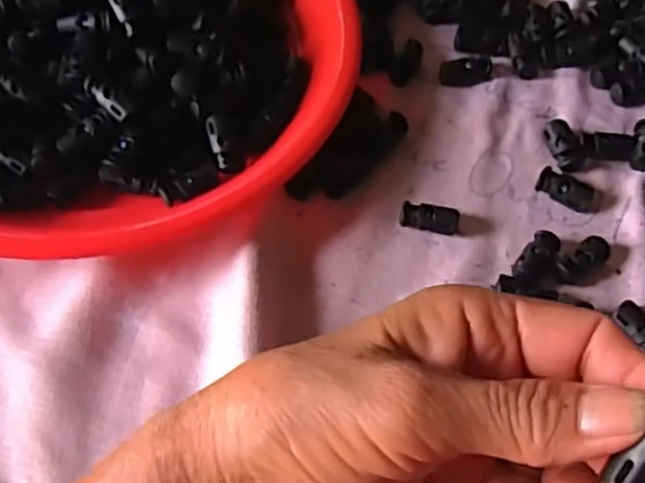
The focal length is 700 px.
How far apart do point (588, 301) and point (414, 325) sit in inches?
5.84

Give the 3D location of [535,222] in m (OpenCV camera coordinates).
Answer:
(0.104, -0.009, 0.338)

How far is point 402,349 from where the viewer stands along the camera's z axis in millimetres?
196

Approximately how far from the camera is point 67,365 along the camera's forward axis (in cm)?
29.0

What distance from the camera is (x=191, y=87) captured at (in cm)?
33.3

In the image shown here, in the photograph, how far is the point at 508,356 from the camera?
200mm

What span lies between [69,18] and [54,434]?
19.6cm

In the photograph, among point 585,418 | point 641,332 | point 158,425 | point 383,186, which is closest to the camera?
point 585,418

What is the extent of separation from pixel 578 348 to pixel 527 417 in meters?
0.035

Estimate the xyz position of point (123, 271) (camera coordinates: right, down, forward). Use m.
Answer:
(-0.087, 0.014, 0.312)

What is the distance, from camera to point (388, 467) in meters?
0.175

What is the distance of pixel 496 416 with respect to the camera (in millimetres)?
173

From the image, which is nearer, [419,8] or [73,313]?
[73,313]

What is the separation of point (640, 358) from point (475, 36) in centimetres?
24.3

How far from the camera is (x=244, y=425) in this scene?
18.4 cm

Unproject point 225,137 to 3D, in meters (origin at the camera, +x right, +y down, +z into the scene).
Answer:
(-0.044, -0.048, 0.331)

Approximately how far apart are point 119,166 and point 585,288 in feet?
0.726

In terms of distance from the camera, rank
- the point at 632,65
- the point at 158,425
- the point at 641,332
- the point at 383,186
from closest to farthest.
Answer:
the point at 158,425 < the point at 641,332 < the point at 383,186 < the point at 632,65

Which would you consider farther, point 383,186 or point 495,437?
point 383,186

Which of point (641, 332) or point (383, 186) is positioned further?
point (383, 186)

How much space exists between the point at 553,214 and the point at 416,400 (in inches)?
7.81

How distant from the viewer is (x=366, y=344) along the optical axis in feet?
0.634

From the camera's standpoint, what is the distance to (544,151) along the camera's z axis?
35.6 cm
